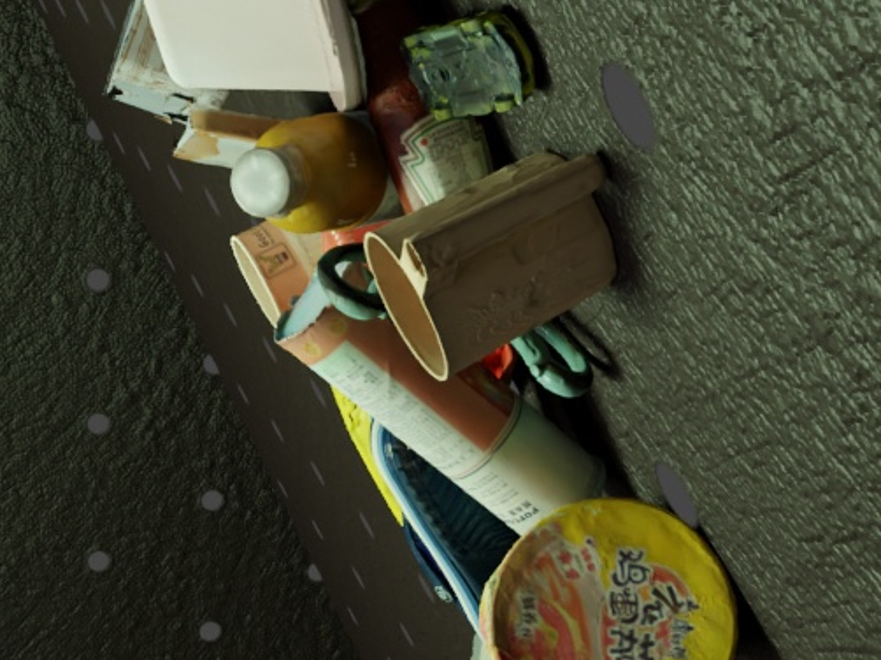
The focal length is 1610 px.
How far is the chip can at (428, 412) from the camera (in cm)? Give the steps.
Edge pixels: (300, 292), (571, 504)
Real size across the line of sight ≈ 20.8 cm
Apparent size = √((571 - 300)² + (504 - 292)²) = 344 px
Distance from the camera = focal length × real size / apparent size = 1610 × 20.8 / 344 = 97.3 cm
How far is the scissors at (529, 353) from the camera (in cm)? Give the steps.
Edge pixels: (305, 296), (613, 369)
Real size across the line of sight ≈ 17.9 cm
Apparent size = √((613 - 305)² + (369 - 296)²) = 317 px
Distance from the camera = focal length × real size / apparent size = 1610 × 17.9 / 317 = 90.9 cm
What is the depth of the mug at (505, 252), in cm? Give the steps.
Edge pixels: (377, 284), (606, 174)
Real size across the line of sight ≈ 12.7 cm
Apparent size = √((606 - 377)² + (284 - 174)²) = 254 px
Distance from the camera = focal length × real size / apparent size = 1610 × 12.7 / 254 = 80.5 cm
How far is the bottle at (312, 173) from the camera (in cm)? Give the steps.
Edge pixels: (229, 177), (391, 177)
Real size across the line of sight ≈ 9.3 cm
Apparent size = 391 - 229 = 162 px
Distance from the camera = focal length × real size / apparent size = 1610 × 9.3 / 162 = 92.4 cm
